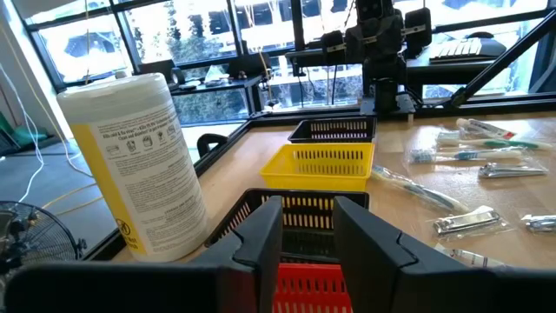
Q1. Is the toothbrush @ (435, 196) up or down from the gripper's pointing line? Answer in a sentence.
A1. Move down.

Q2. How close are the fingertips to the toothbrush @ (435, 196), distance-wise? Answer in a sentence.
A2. Distance is 12.9 inches.

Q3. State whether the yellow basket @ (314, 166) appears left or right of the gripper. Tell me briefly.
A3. Right, that's it.

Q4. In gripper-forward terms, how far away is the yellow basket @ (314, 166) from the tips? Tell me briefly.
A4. Roughly 13.6 inches ahead of the tips.

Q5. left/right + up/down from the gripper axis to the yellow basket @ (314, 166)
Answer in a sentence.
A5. Shift 1.8 inches right and 4.6 inches down.

